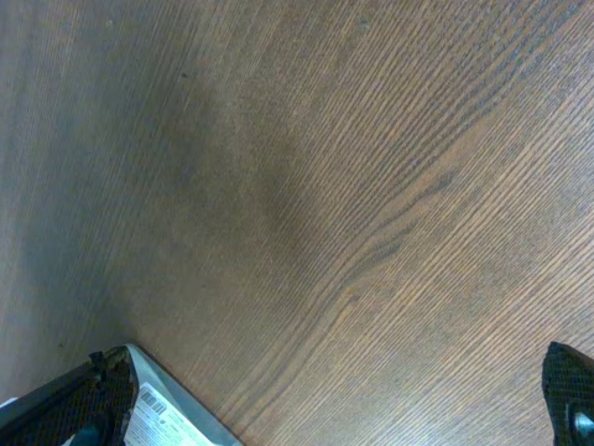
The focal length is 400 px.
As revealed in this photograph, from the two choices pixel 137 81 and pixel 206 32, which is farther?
pixel 137 81

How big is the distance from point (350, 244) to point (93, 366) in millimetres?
186

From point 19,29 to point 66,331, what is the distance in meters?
0.27

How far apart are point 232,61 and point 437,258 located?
178 mm

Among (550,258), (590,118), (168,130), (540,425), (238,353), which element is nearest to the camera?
(590,118)

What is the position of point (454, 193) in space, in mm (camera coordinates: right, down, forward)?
(89, -16, 219)

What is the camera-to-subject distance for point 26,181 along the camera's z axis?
377 millimetres

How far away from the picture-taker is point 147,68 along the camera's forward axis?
29.1 centimetres

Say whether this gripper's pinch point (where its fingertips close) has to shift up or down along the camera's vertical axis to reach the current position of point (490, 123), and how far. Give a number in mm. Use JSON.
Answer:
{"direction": "up", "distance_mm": 87}

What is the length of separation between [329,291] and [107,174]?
203mm

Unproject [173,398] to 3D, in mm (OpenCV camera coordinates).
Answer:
(-99, 143, 335)

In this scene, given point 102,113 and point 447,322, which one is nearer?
point 447,322

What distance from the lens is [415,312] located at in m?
0.25

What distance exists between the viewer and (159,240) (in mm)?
325

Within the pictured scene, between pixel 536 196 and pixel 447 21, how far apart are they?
0.10 metres

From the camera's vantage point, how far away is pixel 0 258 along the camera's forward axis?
0.42 metres

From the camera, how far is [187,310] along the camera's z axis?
0.33m

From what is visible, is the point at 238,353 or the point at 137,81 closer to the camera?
the point at 137,81

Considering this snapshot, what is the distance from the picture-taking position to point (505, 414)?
237 mm

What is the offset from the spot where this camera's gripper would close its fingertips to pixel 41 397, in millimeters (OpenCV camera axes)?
(-52, -4, -21)

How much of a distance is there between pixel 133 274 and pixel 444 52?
0.29m

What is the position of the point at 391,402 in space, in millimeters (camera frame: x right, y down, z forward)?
(65, 122, 270)

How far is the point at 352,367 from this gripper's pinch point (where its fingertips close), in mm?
196

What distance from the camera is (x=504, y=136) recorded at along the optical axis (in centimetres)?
20.2

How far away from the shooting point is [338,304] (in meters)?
0.27

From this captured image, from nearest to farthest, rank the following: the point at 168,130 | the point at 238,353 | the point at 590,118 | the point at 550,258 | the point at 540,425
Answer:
the point at 590,118 → the point at 550,258 → the point at 540,425 → the point at 168,130 → the point at 238,353

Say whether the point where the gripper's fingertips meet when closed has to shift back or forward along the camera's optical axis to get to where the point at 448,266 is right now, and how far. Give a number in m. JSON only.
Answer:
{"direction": "forward", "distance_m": 0.136}
